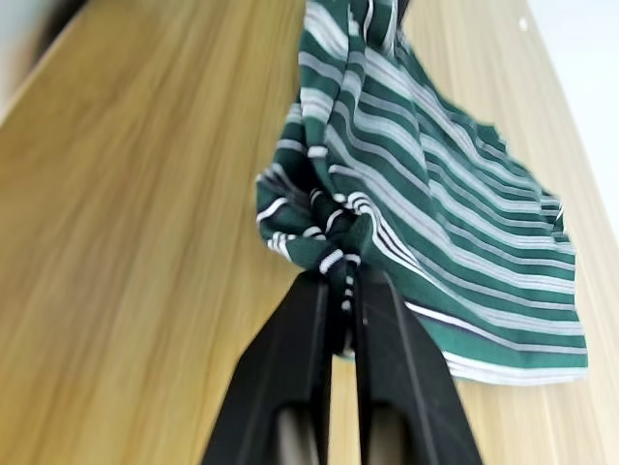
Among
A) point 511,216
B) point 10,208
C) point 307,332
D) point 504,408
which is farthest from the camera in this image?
point 511,216

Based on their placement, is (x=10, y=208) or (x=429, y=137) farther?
(x=429, y=137)

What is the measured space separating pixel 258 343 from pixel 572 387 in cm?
34.9

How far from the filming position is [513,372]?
0.22 meters

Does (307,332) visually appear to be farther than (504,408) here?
No

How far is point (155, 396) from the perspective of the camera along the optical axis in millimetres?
112

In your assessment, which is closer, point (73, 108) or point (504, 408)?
point (73, 108)

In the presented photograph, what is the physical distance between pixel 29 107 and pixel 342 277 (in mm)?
138

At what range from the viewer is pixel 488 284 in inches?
9.40

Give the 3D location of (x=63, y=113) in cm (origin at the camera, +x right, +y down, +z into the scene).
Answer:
(-10.3, -5.6, 11.9)

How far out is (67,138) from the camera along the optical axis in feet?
0.38

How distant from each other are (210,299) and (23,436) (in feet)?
0.23

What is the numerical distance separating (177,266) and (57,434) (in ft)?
0.22

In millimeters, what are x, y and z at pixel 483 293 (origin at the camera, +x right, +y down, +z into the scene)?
(130, 33, 229)

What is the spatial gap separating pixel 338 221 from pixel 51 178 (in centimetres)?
11.0

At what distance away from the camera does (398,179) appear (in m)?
0.19

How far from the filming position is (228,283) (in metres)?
0.14

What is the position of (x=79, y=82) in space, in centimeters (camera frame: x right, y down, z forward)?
(-10.2, -7.2, 12.6)

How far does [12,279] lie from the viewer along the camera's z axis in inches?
3.80

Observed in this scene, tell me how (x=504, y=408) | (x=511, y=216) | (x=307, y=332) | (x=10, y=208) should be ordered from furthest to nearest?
(x=511, y=216) > (x=504, y=408) > (x=10, y=208) > (x=307, y=332)

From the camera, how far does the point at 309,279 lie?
0.08 m

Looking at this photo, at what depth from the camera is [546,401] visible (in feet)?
0.80

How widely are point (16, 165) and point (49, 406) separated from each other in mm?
85
